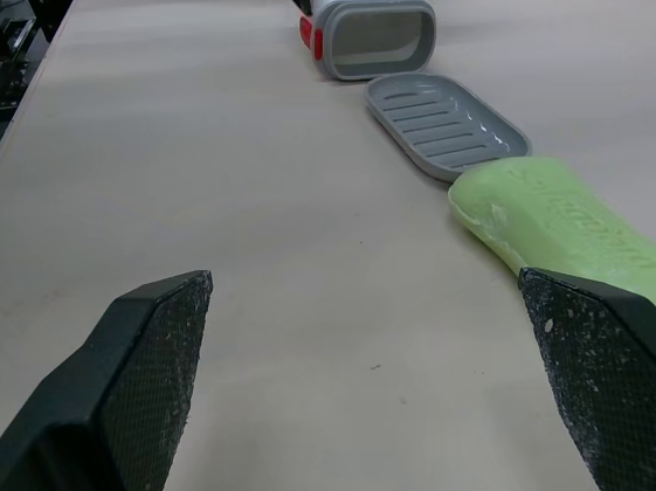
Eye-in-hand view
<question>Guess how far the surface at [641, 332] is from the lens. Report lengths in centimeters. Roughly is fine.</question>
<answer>About 7 centimeters from the camera.</answer>
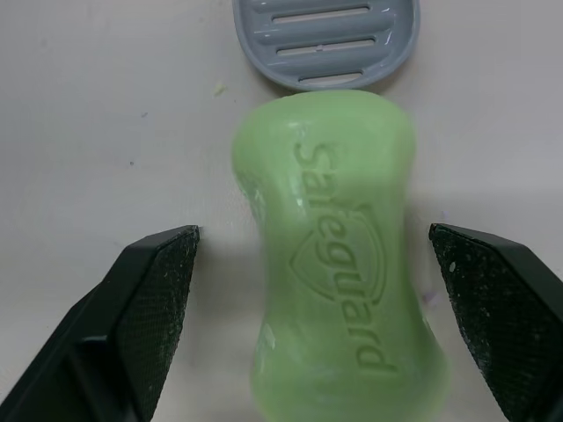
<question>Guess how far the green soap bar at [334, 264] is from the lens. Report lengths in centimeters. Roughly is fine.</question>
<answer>About 8 centimeters from the camera.</answer>
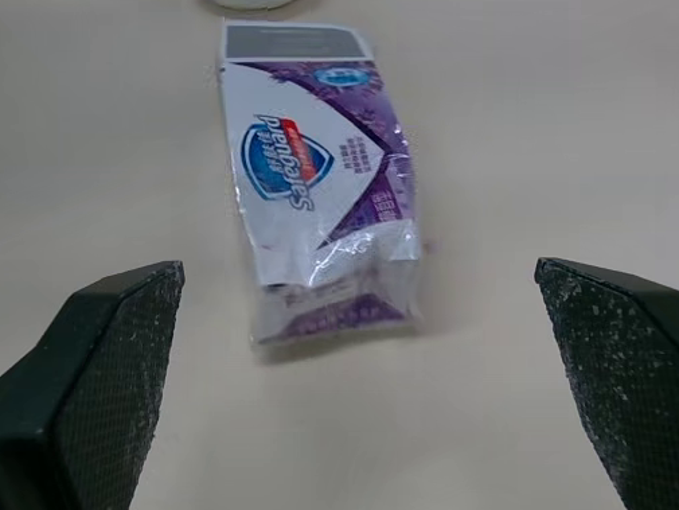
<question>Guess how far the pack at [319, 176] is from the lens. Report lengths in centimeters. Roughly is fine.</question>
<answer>About 16 centimeters from the camera.</answer>
